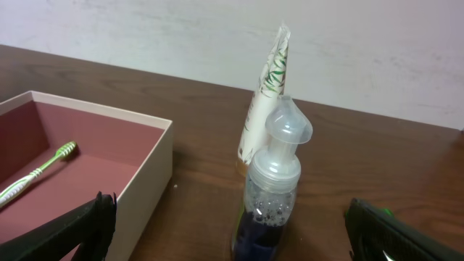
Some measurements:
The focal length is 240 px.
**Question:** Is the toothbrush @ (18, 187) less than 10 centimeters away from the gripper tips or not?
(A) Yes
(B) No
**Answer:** (B)

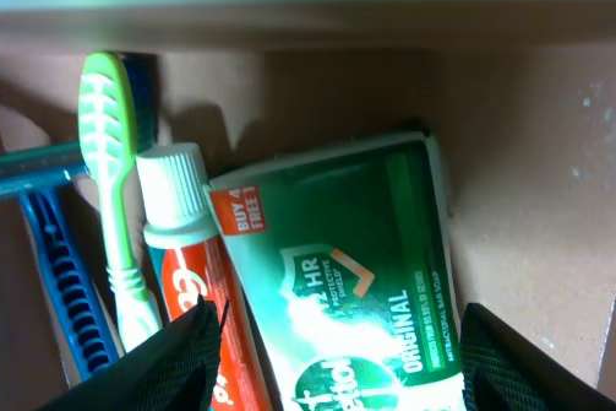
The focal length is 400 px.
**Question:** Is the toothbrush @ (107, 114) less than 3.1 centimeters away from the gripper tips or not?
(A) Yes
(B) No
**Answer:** (B)

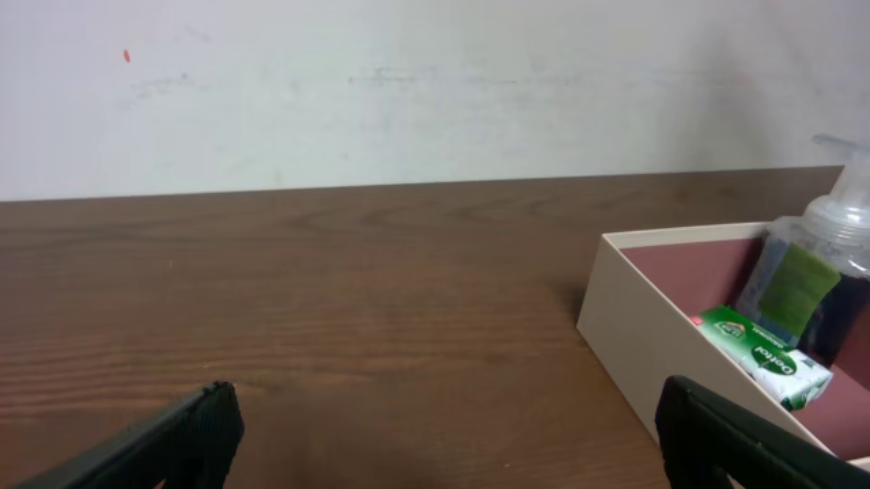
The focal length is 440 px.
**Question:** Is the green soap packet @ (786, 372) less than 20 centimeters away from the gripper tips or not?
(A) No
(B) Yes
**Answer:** (A)

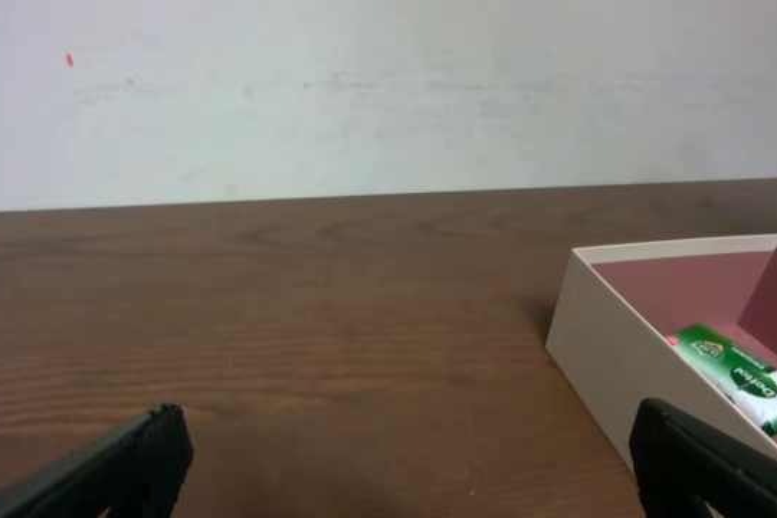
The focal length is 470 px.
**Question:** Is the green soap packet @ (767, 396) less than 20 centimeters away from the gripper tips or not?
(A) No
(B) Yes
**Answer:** (A)

